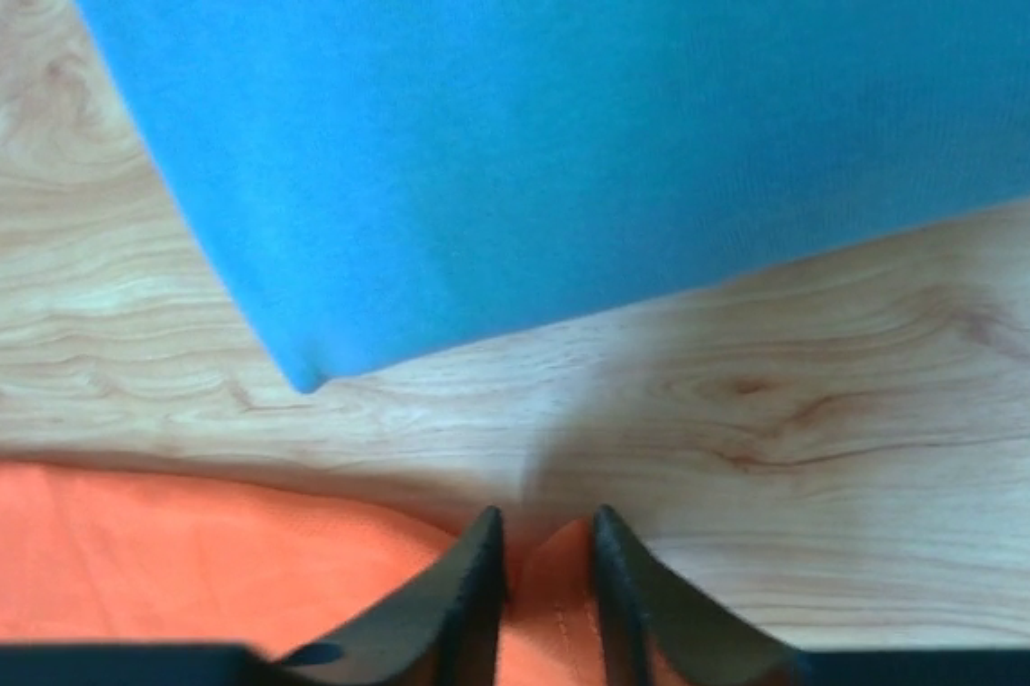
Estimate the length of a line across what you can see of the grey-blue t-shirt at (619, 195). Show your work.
Actual size ≈ 13.3 cm
Edges: (174, 195), (1023, 195)
Size in the image = 1023 - 174 = 849 px
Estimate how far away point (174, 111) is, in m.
0.114
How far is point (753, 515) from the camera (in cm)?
13.6
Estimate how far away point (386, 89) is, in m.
0.096
